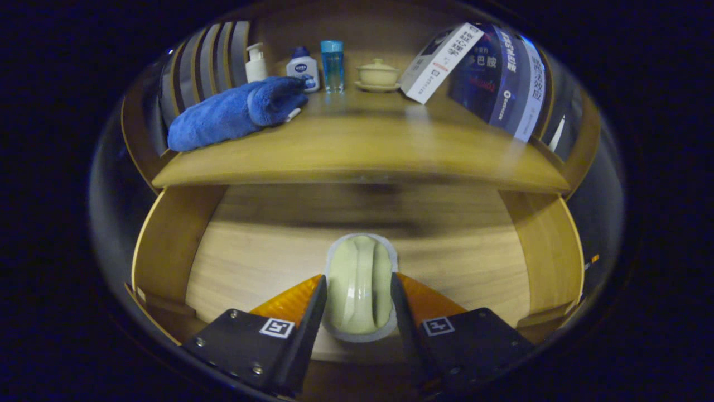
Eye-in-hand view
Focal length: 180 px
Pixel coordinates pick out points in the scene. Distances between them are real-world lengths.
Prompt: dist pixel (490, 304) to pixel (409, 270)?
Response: About 4.8 inches.

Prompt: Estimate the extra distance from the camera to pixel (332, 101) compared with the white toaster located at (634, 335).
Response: No white toaster visible.

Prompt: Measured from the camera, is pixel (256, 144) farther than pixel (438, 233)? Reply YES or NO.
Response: NO.

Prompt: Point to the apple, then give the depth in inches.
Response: Not in frame.

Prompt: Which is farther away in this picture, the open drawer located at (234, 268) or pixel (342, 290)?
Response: The open drawer located at (234, 268).

